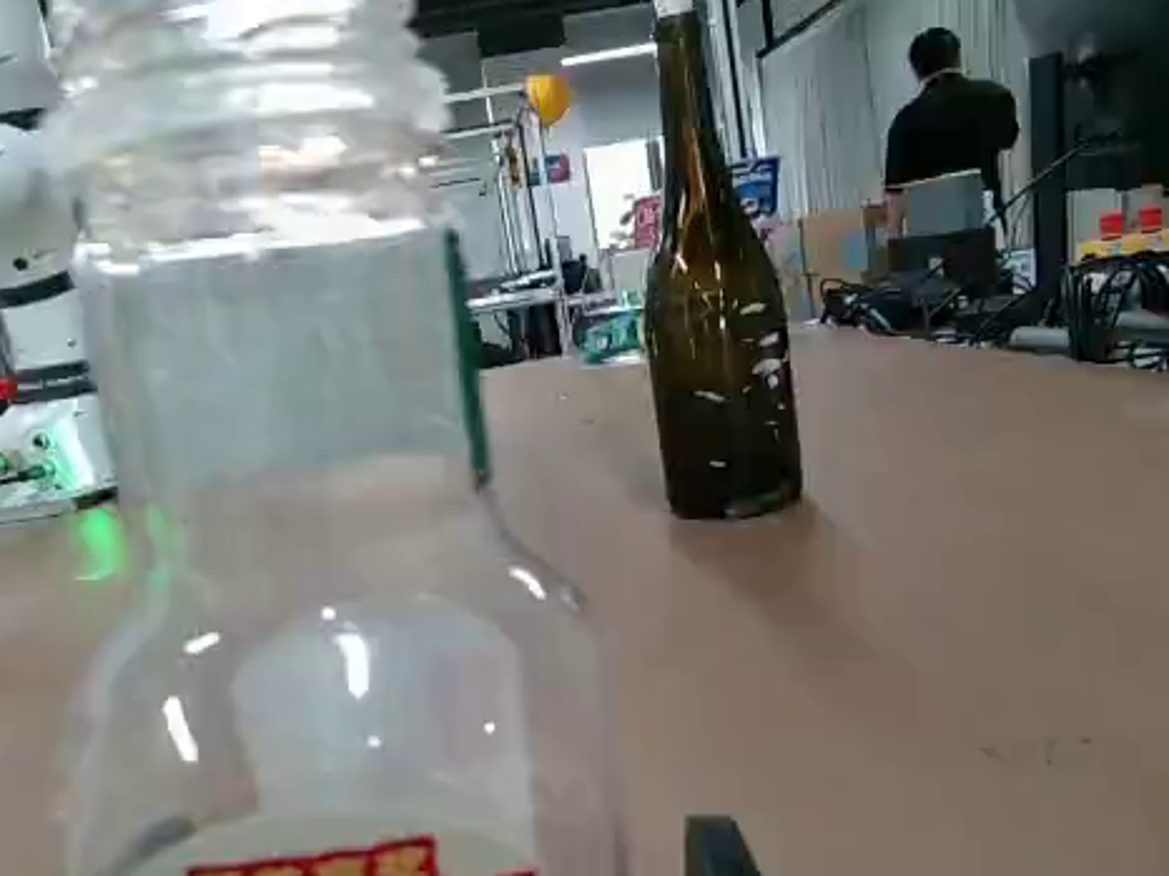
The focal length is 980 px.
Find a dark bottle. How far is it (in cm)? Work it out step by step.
Position in the image: (713, 307)
Endpoints: (685, 11), (735, 515)
Size in the image = √((735 − 685)² + (515 − 11)²) = 506 px
True size ≈ 29.4 cm
Distance from the camera = focal length × true size ÷ size in the image = 980 × 29.4 ÷ 506 = 56.9 cm
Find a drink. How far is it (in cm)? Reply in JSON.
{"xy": [344, 854], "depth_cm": 9.7}
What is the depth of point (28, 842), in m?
0.35
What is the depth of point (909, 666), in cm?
36.7
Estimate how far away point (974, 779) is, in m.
0.29
